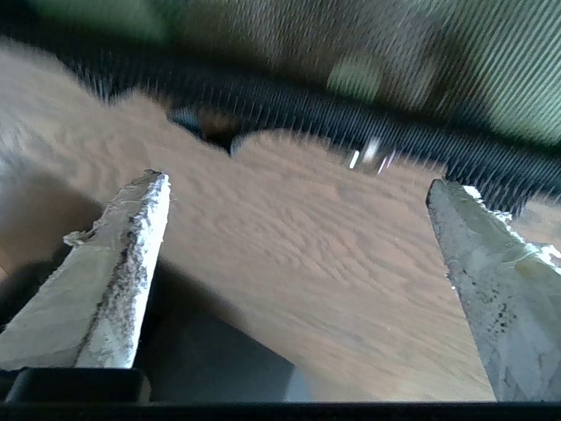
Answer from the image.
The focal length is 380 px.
Q1. How much distance separates the camera from point 57,102?
A. 65 centimetres B. 9 centimetres C. 18 centimetres D. 34 centimetres
A1. D

Q2. Is distance camera to point 349,234 smaller than 50 centimetres?
A. No B. Yes
A2. B

Q3. Give the 3D distance separating point 299,309 and point 57,102.
A. 4 centimetres B. 8 centimetres C. 17 centimetres D. 34 centimetres
A3. D

